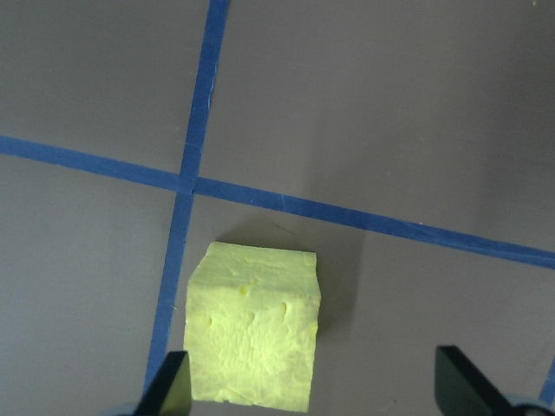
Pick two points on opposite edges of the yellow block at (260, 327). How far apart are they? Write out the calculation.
Physical size ≈ 5.9 cm
Opposite edges: (186, 319), (316, 333)
Apparent size = √((316 − 186)² + (333 − 319)²) = 131 px
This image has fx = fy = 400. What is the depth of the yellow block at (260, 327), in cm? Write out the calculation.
Distance from the camera = focal length × physical size ÷ apparent size = 400 × 5.9 ÷ 131 = 18.0 cm
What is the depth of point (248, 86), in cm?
21.6
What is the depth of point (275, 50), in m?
0.213
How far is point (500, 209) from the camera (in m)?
0.227
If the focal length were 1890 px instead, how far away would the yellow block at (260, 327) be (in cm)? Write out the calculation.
Distance from the camera = focal length × physical size ÷ apparent size = 1890 × 5.9 ÷ 131 = 85.1 cm
